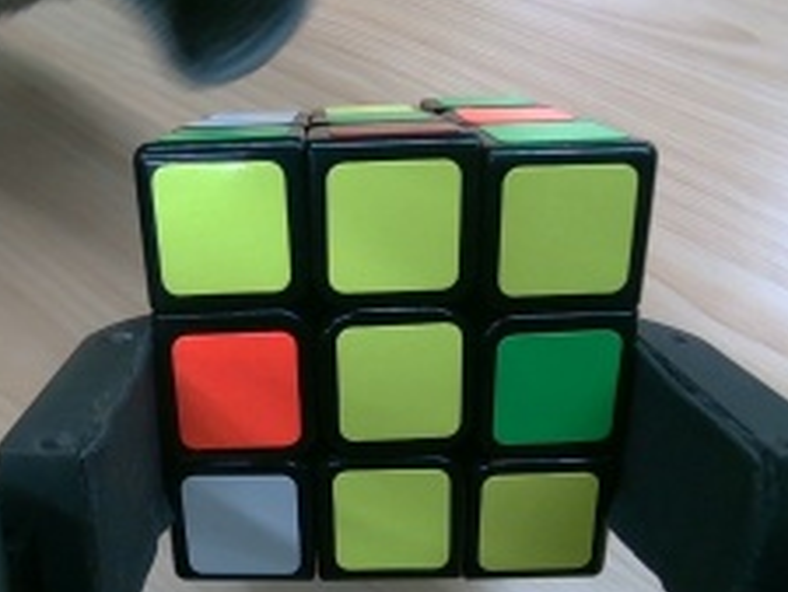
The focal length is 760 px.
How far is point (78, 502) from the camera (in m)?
0.066
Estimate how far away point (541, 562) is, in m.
0.093
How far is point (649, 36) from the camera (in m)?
0.247
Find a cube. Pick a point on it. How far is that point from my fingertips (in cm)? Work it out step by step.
Where the fingertips would meet: pixel (384, 366), depth ≈ 11.2 cm
Cube: pixel (390, 359), depth ≈ 8.4 cm
Forward = object depth − fingertip depth = 8.4 − 11.2 = -2.8 cm
Right of the fingertips ≈ -0.2 cm
Down from the fingertips ≈ -0.2 cm
Distance = √(forward² + right² + down²) = √((-2.8)² + (-0.2)² + (-0.2)²) = 2.8 cm
